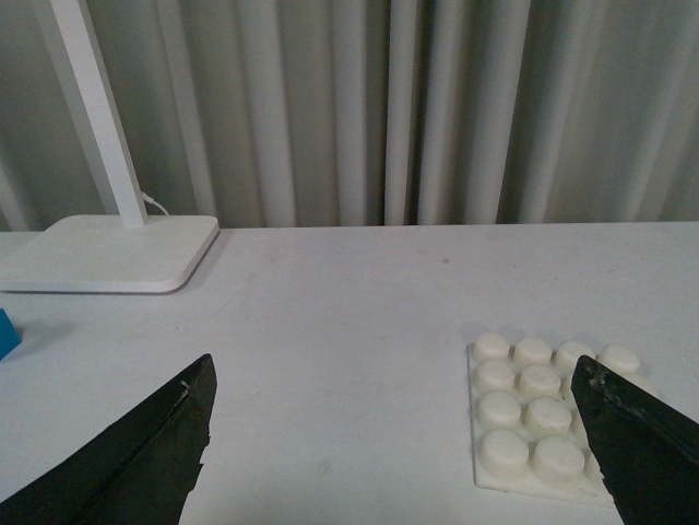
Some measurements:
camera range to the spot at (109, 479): 6 cm
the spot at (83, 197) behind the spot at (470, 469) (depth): 35 cm
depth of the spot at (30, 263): 46 cm
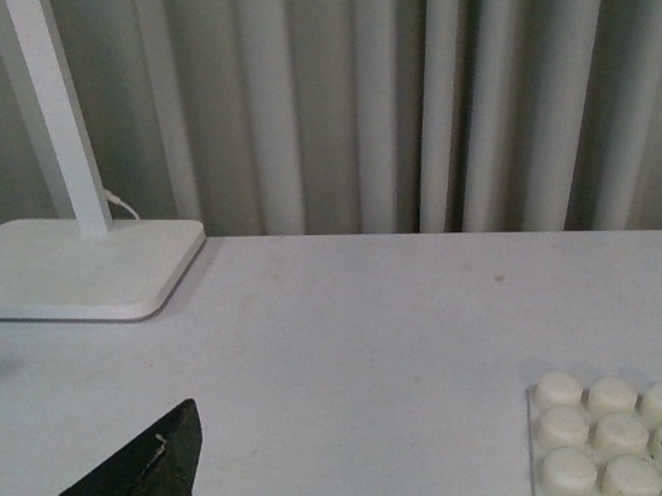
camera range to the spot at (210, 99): 58 cm
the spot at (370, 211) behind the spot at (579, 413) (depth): 29 cm
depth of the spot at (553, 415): 32 cm
